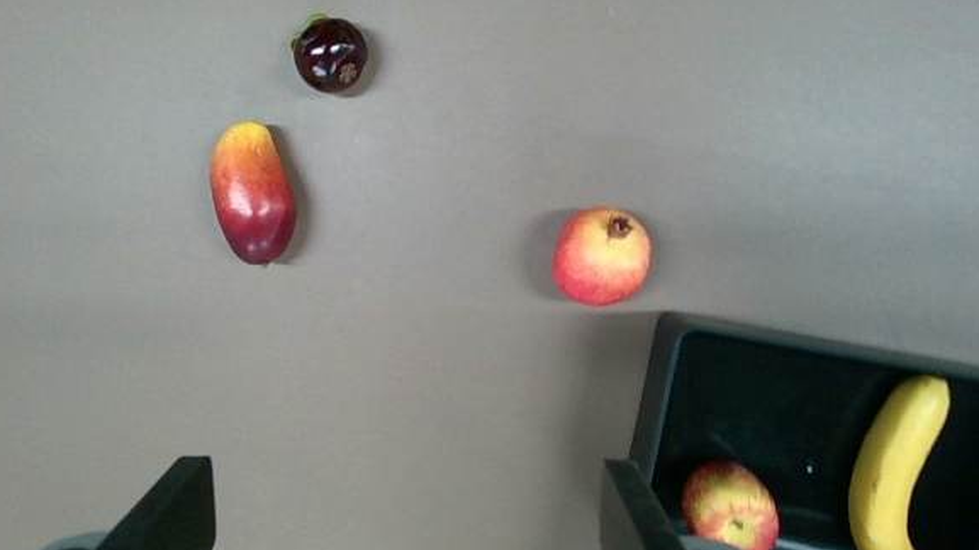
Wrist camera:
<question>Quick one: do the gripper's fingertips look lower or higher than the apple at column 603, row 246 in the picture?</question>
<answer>lower</answer>
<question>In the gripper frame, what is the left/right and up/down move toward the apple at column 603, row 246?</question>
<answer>right 12.6 cm, then up 3.1 cm</answer>
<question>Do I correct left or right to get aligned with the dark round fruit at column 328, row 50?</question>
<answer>left</answer>
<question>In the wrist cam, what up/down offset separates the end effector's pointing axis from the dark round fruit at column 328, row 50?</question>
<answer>up 18.6 cm</answer>
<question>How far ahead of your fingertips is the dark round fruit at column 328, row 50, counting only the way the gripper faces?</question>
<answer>about 38.1 cm</answer>
